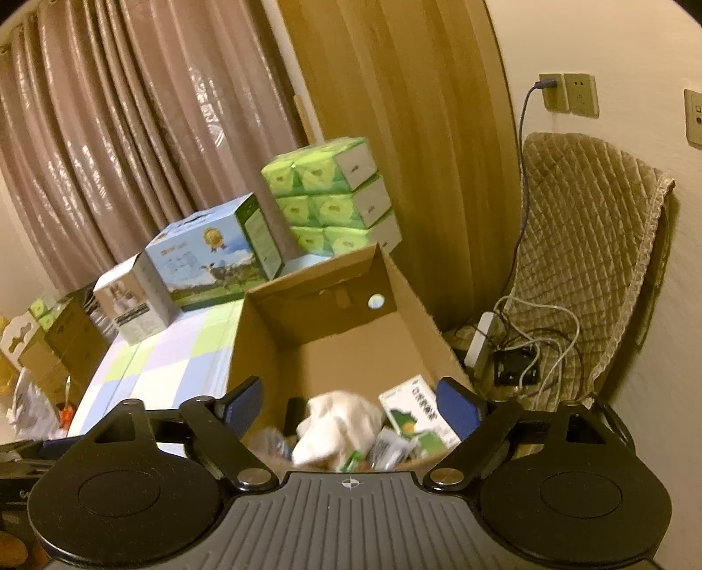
| estimated depth of the green-and-white carton near <417, 416> (centimeters) | 33.9 |
| far object the point at <399, 197> vs the white cloth near <338, 421> | point at <399, 197> |
| range to the quilted chair near <583, 272> (centimeters) | 57.3 |
| sensor-to-power strip near <478, 346> distance (centimeters) | 77.7 |
